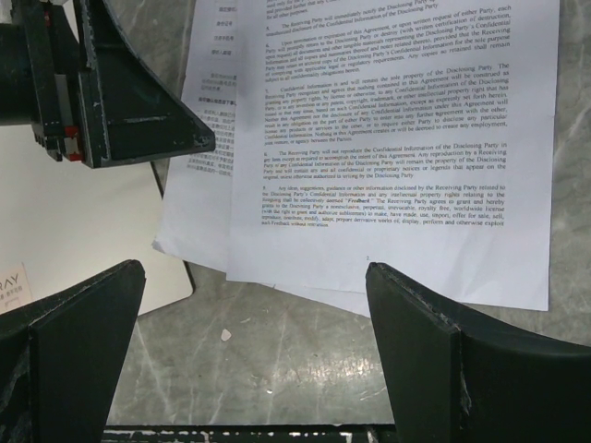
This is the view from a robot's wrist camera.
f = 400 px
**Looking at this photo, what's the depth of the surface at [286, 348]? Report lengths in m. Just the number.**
0.303

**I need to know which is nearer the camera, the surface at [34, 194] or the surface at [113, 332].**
surface at [113, 332]

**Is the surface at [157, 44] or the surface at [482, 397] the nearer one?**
surface at [482, 397]

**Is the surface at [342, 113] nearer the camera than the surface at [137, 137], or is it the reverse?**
surface at [137, 137]

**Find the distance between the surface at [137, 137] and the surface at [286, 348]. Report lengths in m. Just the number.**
0.184

